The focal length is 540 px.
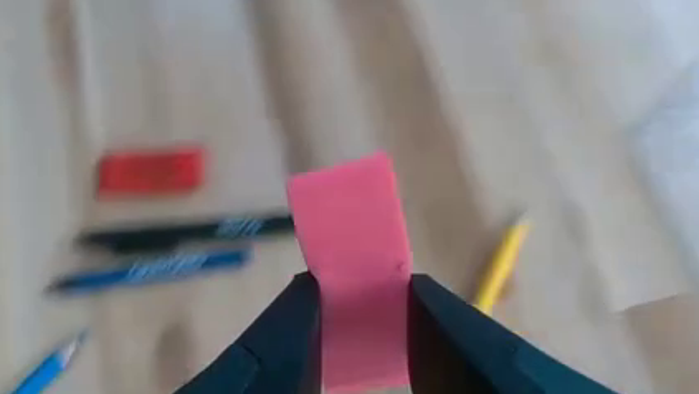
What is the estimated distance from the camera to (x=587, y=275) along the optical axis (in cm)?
25.8

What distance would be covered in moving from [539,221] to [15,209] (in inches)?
9.81

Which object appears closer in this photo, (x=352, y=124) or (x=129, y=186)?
(x=129, y=186)

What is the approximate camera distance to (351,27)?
294 mm

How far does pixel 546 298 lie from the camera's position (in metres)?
0.252

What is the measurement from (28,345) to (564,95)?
28.7 cm

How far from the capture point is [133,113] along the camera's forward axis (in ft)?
0.862

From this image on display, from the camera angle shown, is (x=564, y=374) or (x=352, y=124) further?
(x=352, y=124)

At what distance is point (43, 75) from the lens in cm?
26.5

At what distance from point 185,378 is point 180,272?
1.81 inches

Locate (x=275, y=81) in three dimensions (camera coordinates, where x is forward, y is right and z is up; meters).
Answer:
(0.277, -0.039, 0.059)

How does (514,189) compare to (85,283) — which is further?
(514,189)

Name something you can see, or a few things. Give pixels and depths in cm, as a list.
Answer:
- pink eraser (347, 265): 9.6 cm

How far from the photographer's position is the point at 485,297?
0.242 metres

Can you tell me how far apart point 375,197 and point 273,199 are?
16.5 centimetres

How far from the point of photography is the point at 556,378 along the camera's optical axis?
67 millimetres

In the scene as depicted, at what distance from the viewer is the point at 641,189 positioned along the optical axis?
10.93 inches

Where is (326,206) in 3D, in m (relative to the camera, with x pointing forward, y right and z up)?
(0.094, -0.004, -0.002)
